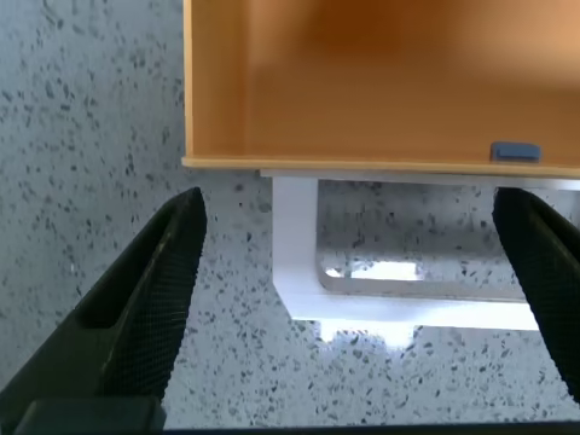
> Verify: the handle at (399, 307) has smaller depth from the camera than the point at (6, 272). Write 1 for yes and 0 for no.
1
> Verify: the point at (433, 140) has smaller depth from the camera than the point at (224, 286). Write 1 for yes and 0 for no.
1
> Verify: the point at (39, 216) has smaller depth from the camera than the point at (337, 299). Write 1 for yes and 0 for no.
0
